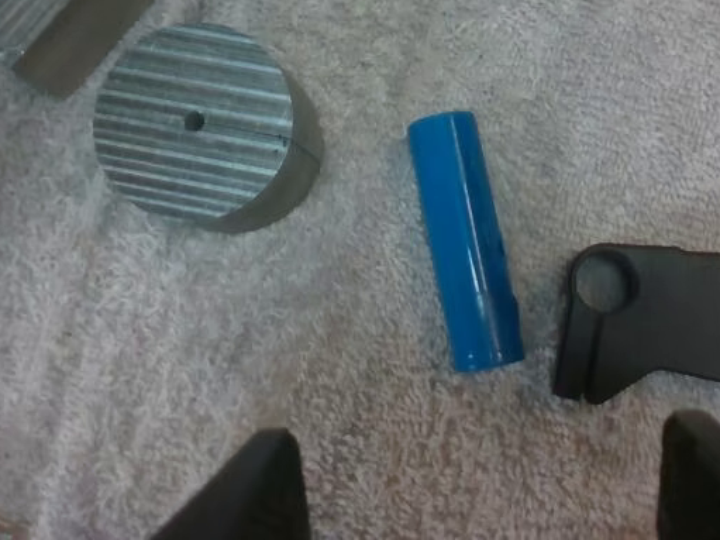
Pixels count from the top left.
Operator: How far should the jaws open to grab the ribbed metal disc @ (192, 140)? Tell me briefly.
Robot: Around 5.6cm, I'd say.
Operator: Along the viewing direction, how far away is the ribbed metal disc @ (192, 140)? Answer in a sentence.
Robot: It's roughly 20.5cm from the lens.
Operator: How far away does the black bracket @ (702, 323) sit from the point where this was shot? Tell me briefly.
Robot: 20.6cm, roughly.
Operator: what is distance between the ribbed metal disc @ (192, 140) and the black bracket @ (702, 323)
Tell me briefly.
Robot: Around 12.9cm.
